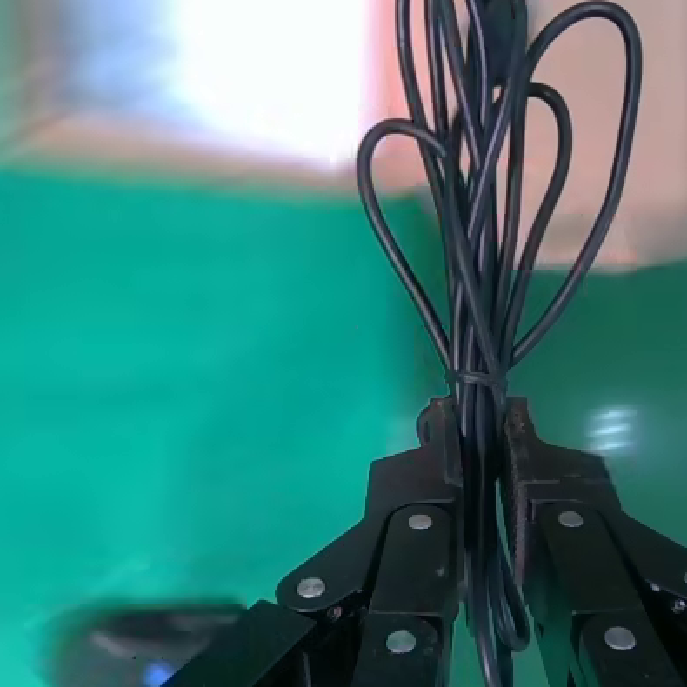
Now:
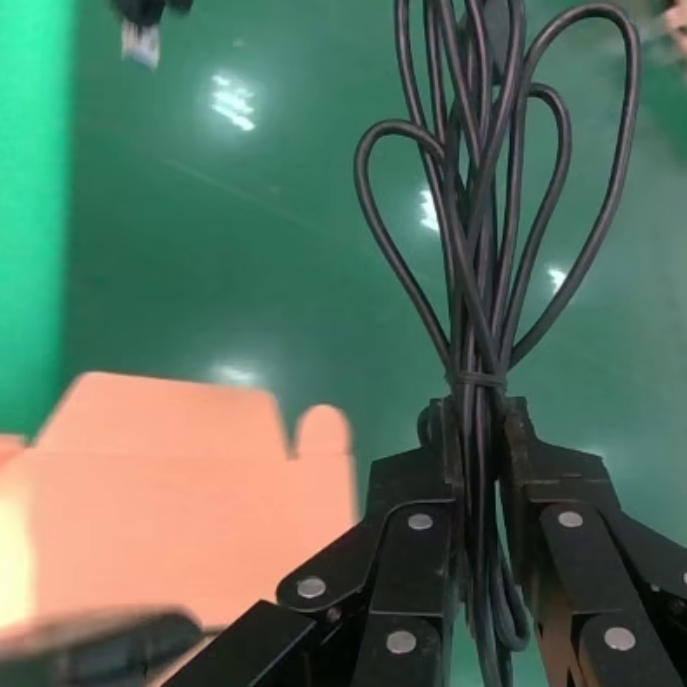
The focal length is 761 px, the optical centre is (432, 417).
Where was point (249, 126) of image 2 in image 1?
out of view
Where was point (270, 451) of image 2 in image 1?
out of view
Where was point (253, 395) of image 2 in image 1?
out of view
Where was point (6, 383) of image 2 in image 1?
out of view
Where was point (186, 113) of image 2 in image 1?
out of view
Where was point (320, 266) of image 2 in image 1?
out of view
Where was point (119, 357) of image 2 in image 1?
out of view
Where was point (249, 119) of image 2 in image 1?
out of view
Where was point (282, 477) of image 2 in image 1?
out of view
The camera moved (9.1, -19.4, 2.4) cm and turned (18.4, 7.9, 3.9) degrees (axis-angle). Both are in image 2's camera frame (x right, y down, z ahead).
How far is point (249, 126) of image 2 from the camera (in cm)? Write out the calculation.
Same point in image 1: out of view, so can't triangulate
Estimated depth ≈ 68.8 cm
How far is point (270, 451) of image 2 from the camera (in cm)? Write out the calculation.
Same point in image 1: out of view, so can't triangulate
Estimated depth ≈ 51.8 cm
